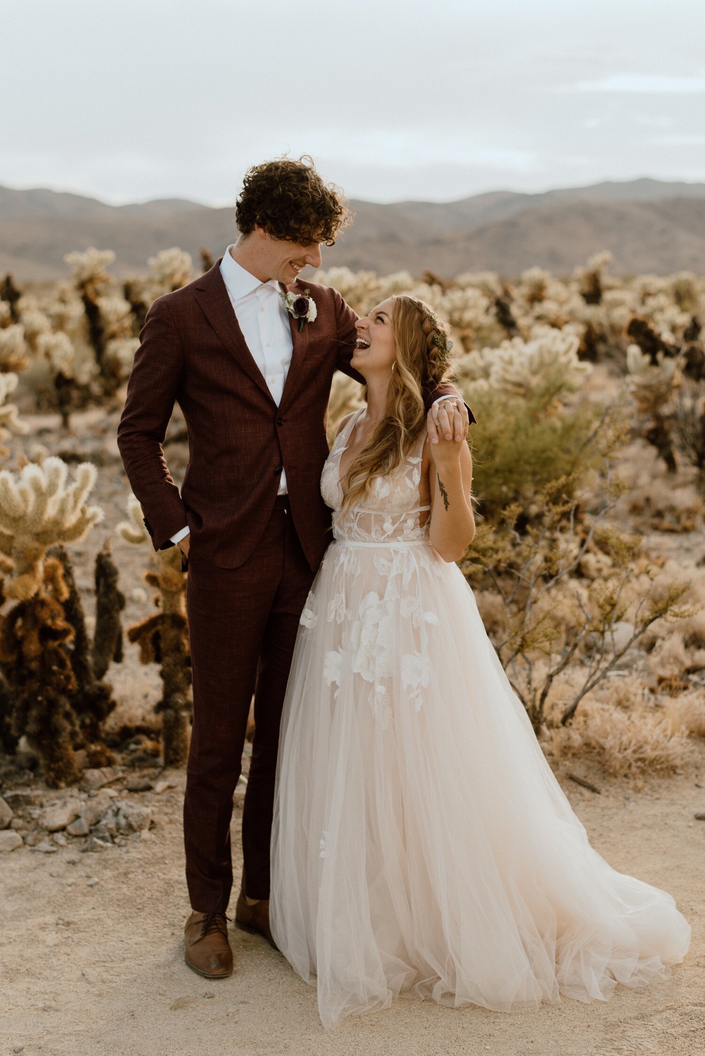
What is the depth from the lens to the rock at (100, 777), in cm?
468.4
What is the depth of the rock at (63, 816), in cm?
428.5
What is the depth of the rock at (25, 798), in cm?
447.3
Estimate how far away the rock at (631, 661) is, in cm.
597.7
